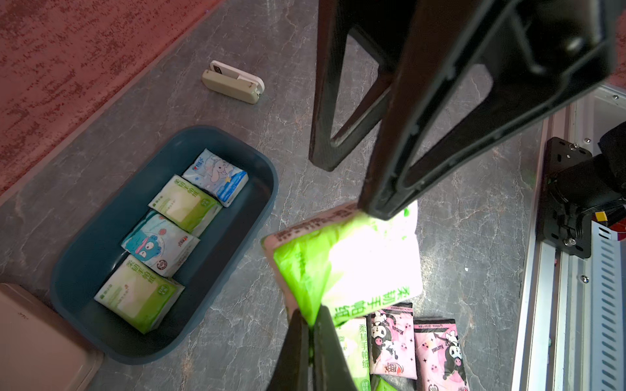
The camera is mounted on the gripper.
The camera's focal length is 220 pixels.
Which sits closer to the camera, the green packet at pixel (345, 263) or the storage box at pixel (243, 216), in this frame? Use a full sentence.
Of the two, the green packet at pixel (345, 263) and the storage box at pixel (243, 216), the one nearest the camera is the green packet.
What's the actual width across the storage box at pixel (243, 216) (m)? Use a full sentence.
The real-world width of the storage box at pixel (243, 216) is close to 0.170 m.
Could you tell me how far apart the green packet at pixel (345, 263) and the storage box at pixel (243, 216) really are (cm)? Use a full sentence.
Measured in 3D, the distance from the green packet at pixel (345, 263) to the storage box at pixel (243, 216) is 26.2 cm.
